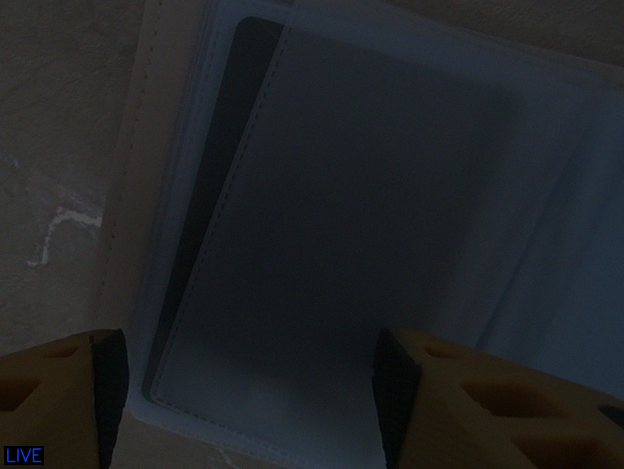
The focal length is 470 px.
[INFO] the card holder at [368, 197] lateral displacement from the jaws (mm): right: 23
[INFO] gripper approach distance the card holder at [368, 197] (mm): 13
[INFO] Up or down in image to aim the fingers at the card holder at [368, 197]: up
